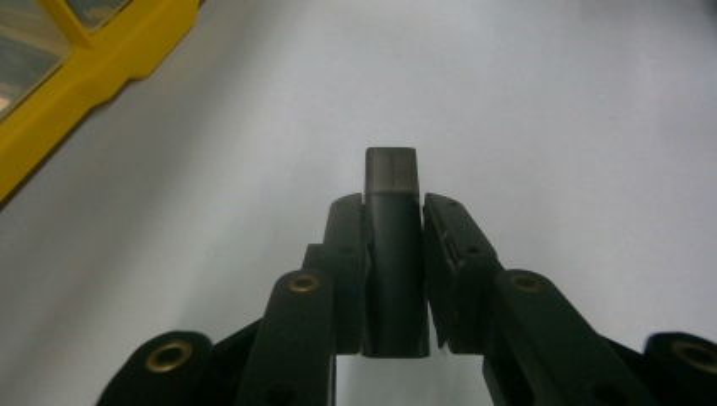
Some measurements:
### Give the depth of point column 452, row 296 relative to the camera. Use a full sentence.
The z-distance from the camera to point column 452, row 296 is 7.4 cm.

### What's the distance from my viewpoint to the dark cylinder @ column 393, row 246? Use a full sentence.
Looking through the camera, the dark cylinder @ column 393, row 246 is about 9.0 cm away.

### Compute the depth of point column 535, row 29 in camera coordinates. Use a full sentence.
From the lens, point column 535, row 29 is about 23.9 cm away.

### Point column 452, row 180 or point column 208, row 44: which one is nearer the camera? Use a full sentence.
Of point column 452, row 180 and point column 208, row 44, the lower depth value goes to point column 452, row 180.

### Find the distance between point column 220, row 49 and the camera. Use a full sentence.
The camera is separated from point column 220, row 49 by 20.9 cm.

